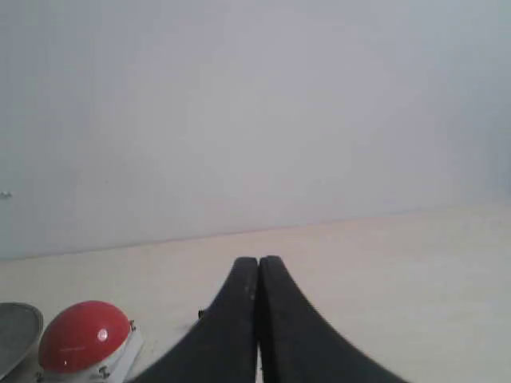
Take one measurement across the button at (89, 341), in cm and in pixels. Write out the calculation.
True size ≈ 10.4 cm
Opposite edges: (40, 341), (142, 341)
Size in the image = 142 - 40 = 102 px
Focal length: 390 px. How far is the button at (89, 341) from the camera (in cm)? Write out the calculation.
Depth = focal length * true size / size in the image = 390 * 10.4 / 102 = 39.8 cm
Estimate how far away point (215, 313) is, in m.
0.084
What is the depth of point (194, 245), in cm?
69.2
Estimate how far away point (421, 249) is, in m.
0.594
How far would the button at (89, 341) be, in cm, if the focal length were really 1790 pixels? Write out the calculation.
Depth = focal length * true size / size in the image = 1790 * 10.4 / 102 = 182.5 cm
